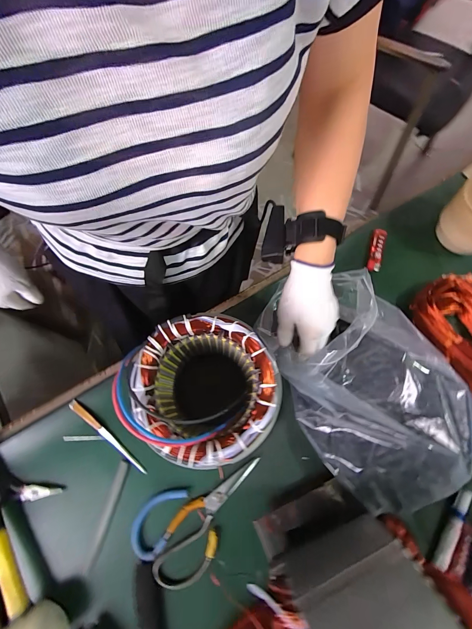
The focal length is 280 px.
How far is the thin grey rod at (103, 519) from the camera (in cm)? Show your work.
Edges: (126, 461), (86, 577)
True size ≈ 16.4 cm
Apparent size = √((126 − 86)² + (577 − 461)²) = 123 px
Depth = focal length × true size / apparent size = 280 × 16.4 / 123 = 37.3 cm
